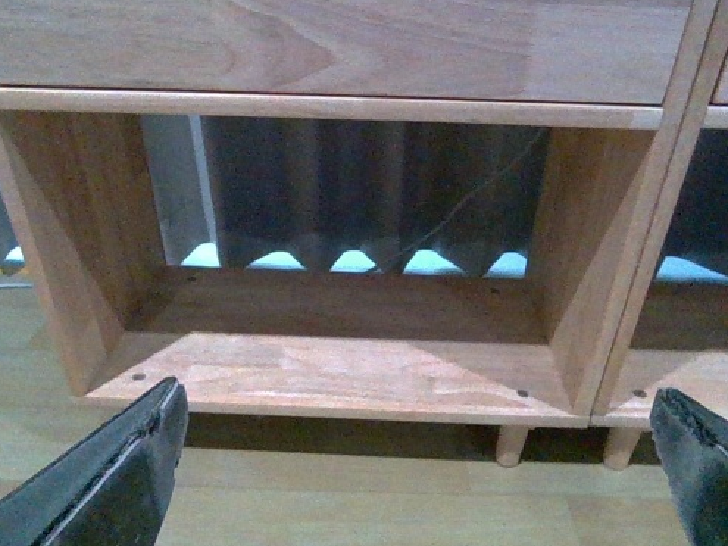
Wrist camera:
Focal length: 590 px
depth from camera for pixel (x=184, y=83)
The depth is 46.0 cm.

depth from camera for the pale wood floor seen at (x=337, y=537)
The depth is 65.6 cm.

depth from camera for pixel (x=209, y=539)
The depth is 65.1 cm.

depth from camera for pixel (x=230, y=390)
The depth is 68.3 cm.

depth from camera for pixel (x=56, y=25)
The depth is 44.4 cm.

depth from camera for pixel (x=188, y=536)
The depth is 65.4 cm.

